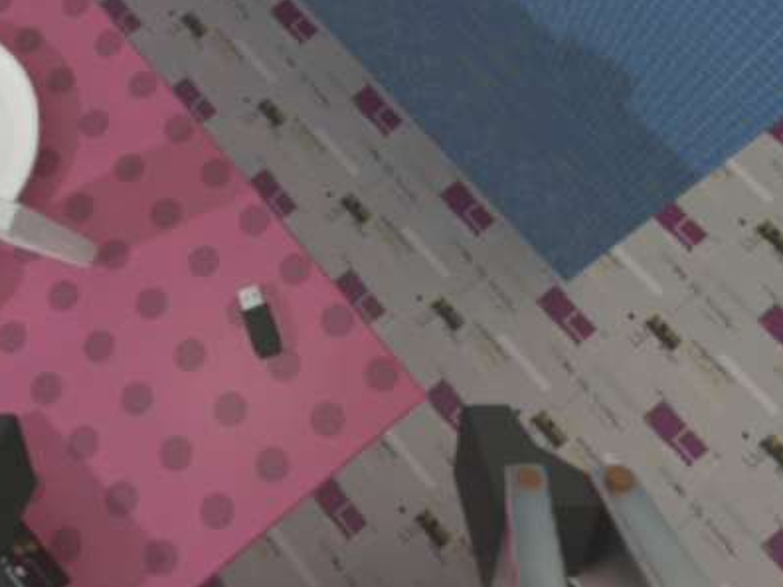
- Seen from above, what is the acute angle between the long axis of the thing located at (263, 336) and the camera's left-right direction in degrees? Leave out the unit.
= 69
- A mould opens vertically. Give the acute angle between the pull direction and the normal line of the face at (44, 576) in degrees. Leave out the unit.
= 90
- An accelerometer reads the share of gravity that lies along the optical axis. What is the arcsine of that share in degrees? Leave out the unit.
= 80
